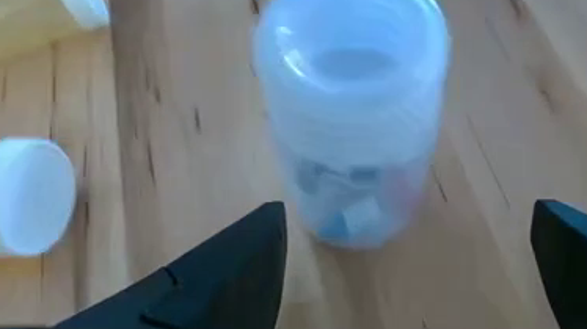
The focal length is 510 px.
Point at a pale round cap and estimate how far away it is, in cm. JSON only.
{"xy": [22, 182], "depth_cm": 11.1}
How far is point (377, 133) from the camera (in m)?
0.08
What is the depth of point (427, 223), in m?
0.13
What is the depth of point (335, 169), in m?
0.09
